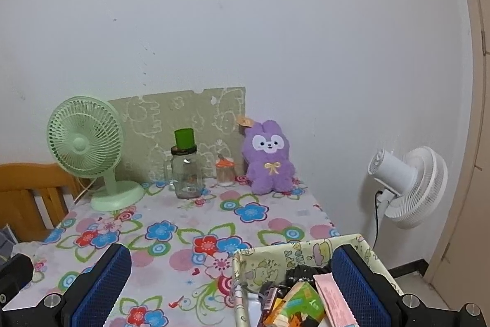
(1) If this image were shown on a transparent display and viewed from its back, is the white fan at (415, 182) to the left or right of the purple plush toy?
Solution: left
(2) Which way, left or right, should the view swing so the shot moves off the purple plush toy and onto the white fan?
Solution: right
